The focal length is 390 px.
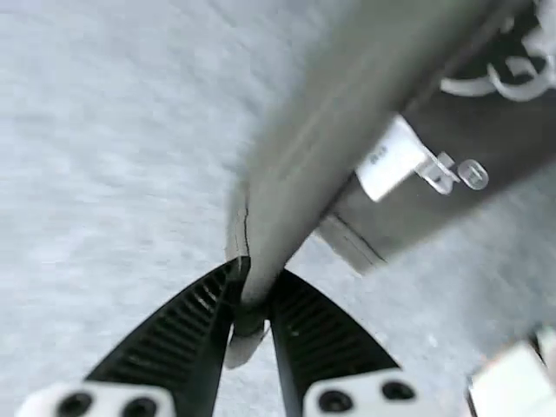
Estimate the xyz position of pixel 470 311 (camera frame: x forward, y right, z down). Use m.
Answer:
(0.254, 0.130, 0.068)

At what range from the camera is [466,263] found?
24.7 centimetres

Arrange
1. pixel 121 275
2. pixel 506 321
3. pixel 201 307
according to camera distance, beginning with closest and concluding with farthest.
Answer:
1. pixel 201 307
2. pixel 506 321
3. pixel 121 275

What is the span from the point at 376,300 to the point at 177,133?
177 mm

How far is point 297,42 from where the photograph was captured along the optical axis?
0.774ft

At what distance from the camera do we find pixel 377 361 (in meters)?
0.09

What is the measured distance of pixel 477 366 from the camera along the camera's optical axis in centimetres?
26.1

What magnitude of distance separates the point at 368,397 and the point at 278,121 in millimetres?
200

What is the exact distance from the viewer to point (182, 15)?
24.8 centimetres

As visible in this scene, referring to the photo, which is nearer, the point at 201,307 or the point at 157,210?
the point at 201,307

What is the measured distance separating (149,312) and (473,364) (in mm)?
239

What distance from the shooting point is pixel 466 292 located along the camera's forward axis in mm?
252

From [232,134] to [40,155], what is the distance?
16.0 cm

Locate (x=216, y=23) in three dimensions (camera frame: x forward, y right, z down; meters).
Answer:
(0.244, -0.031, -0.112)

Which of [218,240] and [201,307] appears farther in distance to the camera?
[218,240]

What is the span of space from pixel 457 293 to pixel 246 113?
0.18 meters

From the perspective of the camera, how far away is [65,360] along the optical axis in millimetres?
359

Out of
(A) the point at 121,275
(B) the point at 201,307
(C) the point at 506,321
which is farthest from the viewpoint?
(A) the point at 121,275

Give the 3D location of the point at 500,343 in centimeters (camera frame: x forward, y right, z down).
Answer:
(25.4, 14.9, 8.9)

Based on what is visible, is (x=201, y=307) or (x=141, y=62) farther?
(x=141, y=62)

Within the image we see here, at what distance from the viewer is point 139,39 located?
26.0 centimetres

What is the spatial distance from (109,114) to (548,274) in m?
0.30

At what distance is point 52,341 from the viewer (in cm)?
35.7
